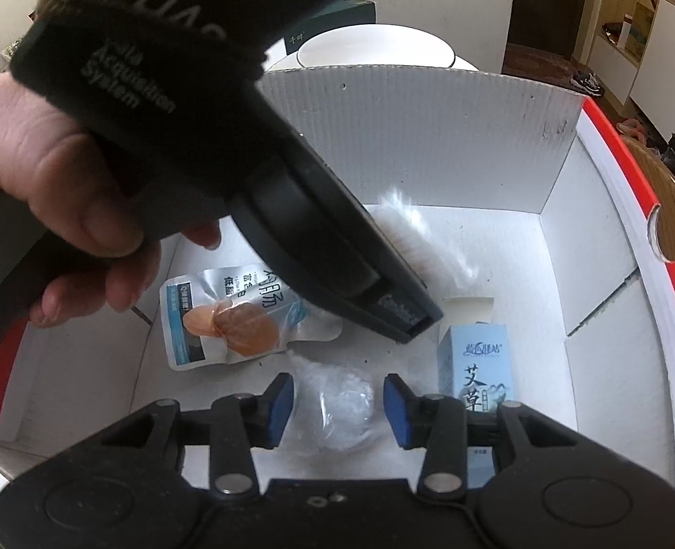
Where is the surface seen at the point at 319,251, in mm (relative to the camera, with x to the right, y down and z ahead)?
(-3, -4, 65)

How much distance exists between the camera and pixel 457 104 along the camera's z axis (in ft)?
0.576

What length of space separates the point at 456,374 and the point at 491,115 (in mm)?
145

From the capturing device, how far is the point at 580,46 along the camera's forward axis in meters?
1.823

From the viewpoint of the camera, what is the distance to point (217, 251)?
0.793 feet

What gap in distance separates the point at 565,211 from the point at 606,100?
101.50 inches

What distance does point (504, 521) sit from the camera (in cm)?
4.1

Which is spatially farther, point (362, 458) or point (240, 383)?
point (240, 383)

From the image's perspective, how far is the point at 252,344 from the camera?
19.3 centimetres

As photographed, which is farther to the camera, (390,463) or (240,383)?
(240,383)

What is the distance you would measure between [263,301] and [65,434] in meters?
0.135

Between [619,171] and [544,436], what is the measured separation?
0.455 feet

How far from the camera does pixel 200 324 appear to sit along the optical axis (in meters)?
0.195

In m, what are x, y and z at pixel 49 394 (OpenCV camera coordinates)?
(-0.135, 0.053, 0.117)

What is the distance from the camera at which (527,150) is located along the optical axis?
0.192 m

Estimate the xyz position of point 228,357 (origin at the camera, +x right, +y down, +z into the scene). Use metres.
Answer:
(-0.060, 0.045, 0.185)

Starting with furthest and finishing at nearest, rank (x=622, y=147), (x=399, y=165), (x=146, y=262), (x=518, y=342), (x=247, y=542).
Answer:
(x=399, y=165) → (x=518, y=342) → (x=622, y=147) → (x=146, y=262) → (x=247, y=542)

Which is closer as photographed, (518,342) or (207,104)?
(207,104)

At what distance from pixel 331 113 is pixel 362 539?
0.199 m

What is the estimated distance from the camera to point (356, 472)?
159 mm

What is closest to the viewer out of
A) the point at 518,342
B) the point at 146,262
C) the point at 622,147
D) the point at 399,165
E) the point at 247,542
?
the point at 247,542

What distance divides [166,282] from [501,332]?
0.655 feet

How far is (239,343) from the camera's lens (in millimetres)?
191
